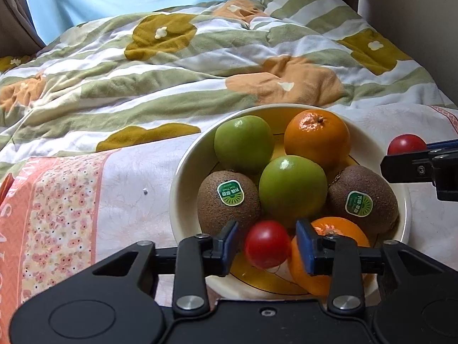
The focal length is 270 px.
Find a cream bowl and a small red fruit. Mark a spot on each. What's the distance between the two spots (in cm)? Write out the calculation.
Cream bowl: pixel (181, 175), depth ≈ 21.6 cm
Small red fruit: pixel (267, 248), depth ≈ 15.1 cm
Difference across the image ≈ 8.3 cm
Depth difference = 21.6 − 15.1 = 6.5 cm
Straight-line distance = √(difference across the image² + depth difference²) = √(8.3² + 6.5²) = 10.5 cm
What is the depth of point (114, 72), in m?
0.671
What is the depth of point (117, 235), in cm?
21.4
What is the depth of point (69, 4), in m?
0.902
